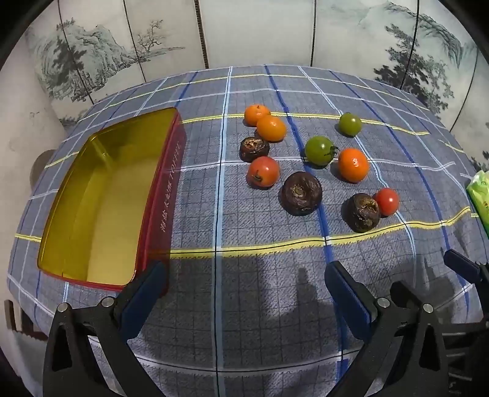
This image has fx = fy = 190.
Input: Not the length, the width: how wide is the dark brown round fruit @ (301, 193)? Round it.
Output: Somewhere near 0.04 meters.
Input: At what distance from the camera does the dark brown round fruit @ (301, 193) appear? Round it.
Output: The camera is 0.17 meters from the dark brown round fruit @ (301, 193).
